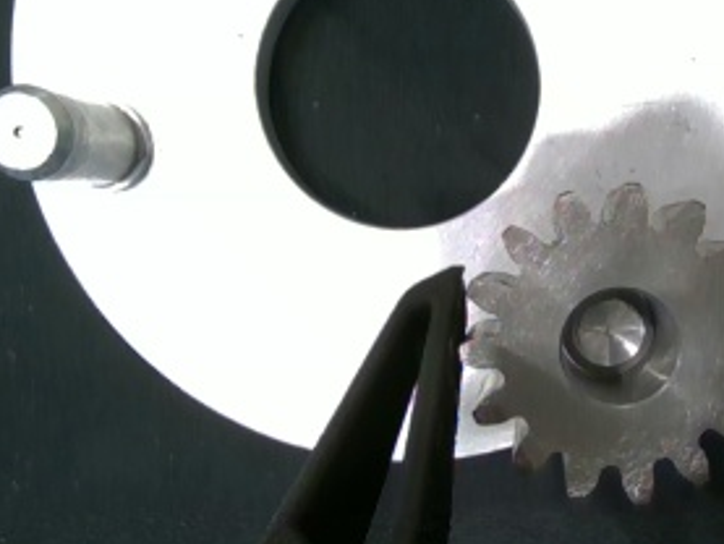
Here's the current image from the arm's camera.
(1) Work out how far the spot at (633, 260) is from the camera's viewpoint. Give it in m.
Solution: 0.112
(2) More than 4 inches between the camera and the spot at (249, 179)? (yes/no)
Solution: Yes.
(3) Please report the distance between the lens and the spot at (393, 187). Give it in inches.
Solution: 6.3
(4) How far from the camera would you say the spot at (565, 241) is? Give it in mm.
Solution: 114
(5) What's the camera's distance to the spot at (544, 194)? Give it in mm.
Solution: 149
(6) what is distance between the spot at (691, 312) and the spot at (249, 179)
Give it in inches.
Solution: 3.3
